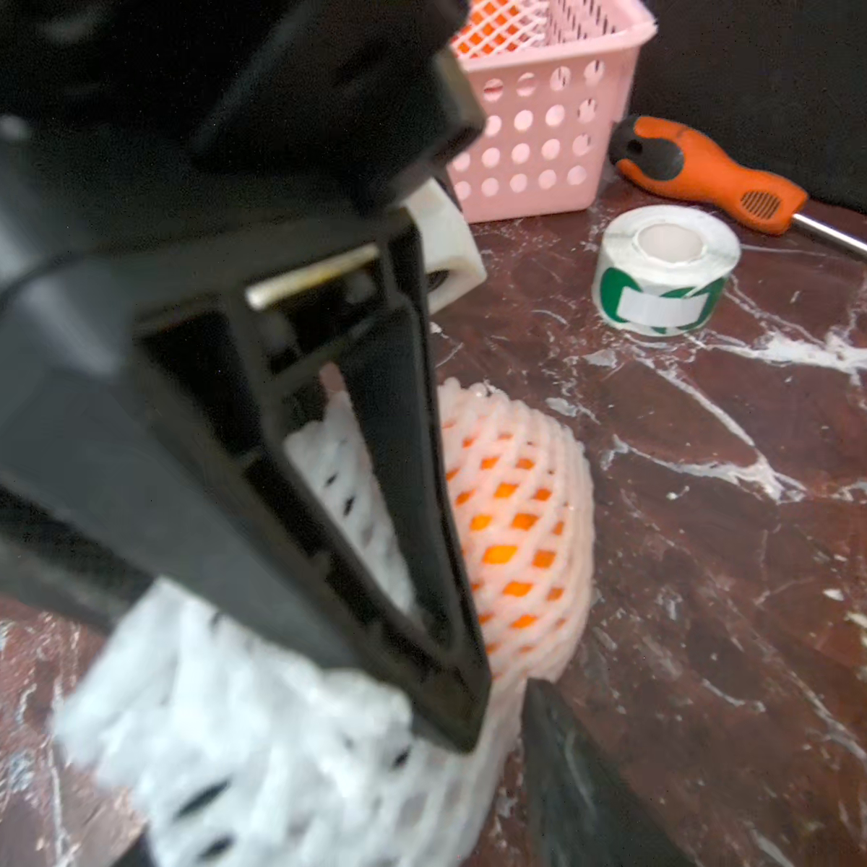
Teleop question: on the wrist feed, do I drive up or down to aim at the tape roll?

Up.

Along the approach axis only, how far from the fingertips to the tape roll? Answer in centimetres.

16.4 centimeters.

What is the depth gap between the gripper fingertips and the pink perforated basket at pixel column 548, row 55, along the approach direction only? Answer in centimetres.

18.2 centimeters.

Which direction and how far sideways to align the fingertips with the pink perforated basket? Answer in centimetres.

6.0 centimeters right.

Does reaching the tape roll mean moving the hand left or right?

Right.

